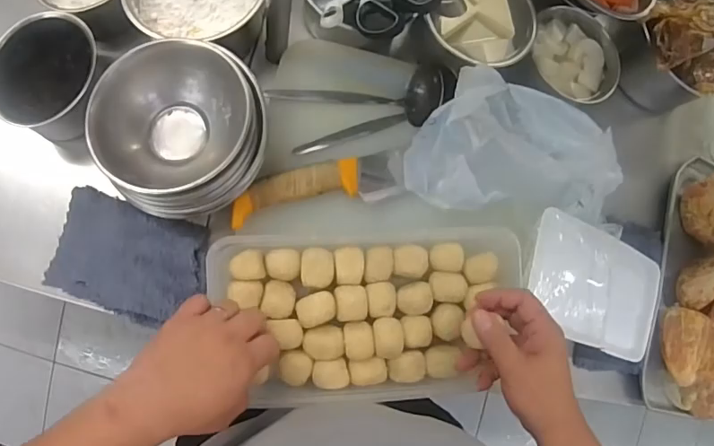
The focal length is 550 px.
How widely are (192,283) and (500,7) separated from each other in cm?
44.3

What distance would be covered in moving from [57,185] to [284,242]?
0.886 ft

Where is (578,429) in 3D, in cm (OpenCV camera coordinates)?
(19.8, 17.6, 43.2)

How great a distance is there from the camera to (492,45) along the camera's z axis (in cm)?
55.0

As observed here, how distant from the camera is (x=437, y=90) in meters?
0.555

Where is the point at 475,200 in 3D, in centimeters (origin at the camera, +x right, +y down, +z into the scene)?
(12.3, -2.4, 56.5)

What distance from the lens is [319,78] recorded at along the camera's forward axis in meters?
0.584

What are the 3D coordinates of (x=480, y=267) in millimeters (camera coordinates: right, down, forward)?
(126, 44, 551)

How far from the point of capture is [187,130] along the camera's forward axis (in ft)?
1.692

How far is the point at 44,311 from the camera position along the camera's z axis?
118.5 centimetres

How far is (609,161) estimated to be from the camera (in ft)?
1.929

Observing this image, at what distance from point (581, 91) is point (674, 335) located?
31.2cm

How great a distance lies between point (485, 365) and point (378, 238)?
0.531 feet

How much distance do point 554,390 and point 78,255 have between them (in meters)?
0.493

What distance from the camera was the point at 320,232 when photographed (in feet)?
1.798

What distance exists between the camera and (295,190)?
542 millimetres

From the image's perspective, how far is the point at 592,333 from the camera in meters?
0.558
